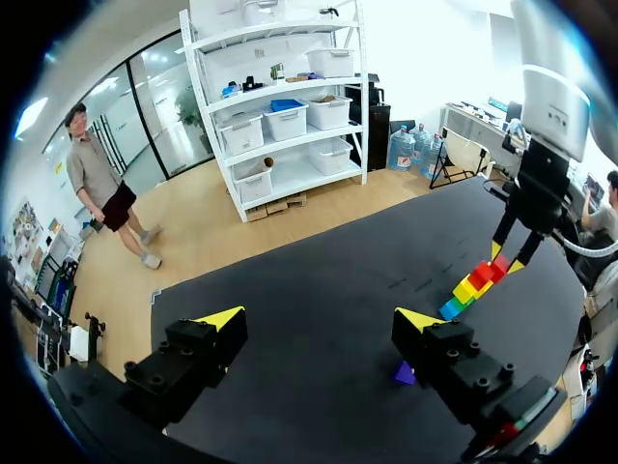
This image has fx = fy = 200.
Operator: Depth reading at pixel column 187, row 301 (metres)?
Robot: About 0.358 m.
Operator: whats closer to the camera pixel column 271, row 243 or the purple cube at column 405, row 373
Robot: The purple cube at column 405, row 373.
Operator: So how far away from us is pixel column 266, row 396 in this picture (metres)?
Robot: About 0.239 m.
Operator: What distance is pixel column 471, row 157 from the camera at (metres)?
Robot: About 1.193 m.
Operator: I'd like to know which is nearer the camera: pixel column 394, row 299 or pixel column 279, row 257.
Robot: Pixel column 394, row 299.
Operator: Tell me the distance from the viewpoint to pixel column 375, row 290. In metres, please.
Robot: About 0.356 m.
Operator: What's the distance between the purple cube at column 405, row 373 and pixel column 266, row 396 (metres)?
Robot: About 0.214 m.
